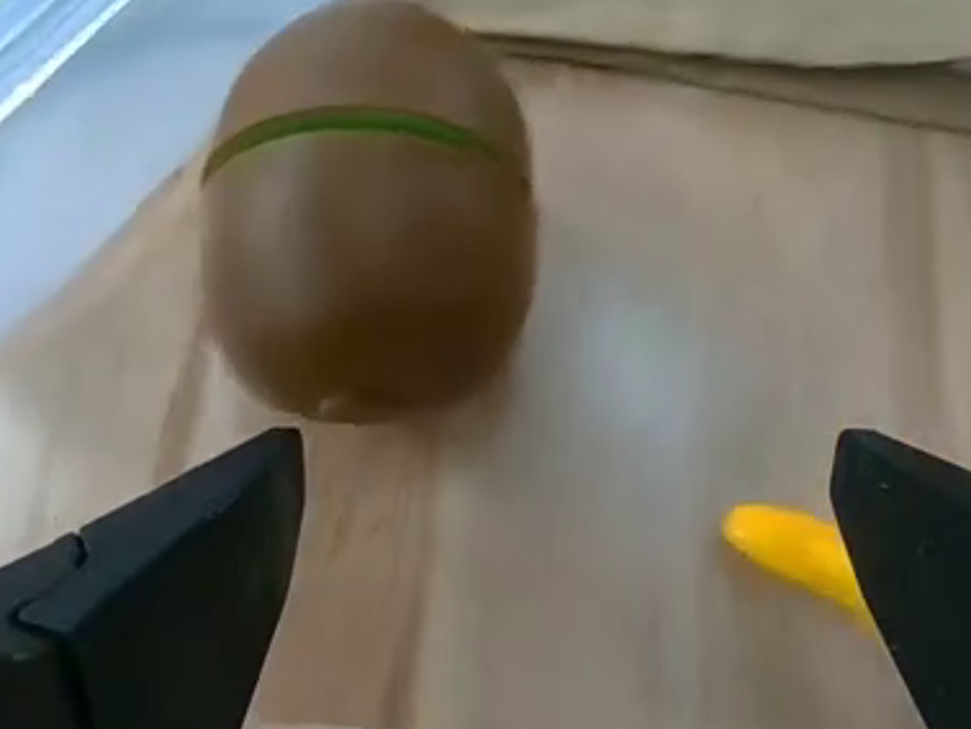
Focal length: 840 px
please estimate depth for the brown kiwi-like ball
In mm, please. Tell me briefly. -> 102 mm, roughly.
Jaw opening for the brown kiwi-like ball in mm? Tell me briefly. -> 43 mm or so.
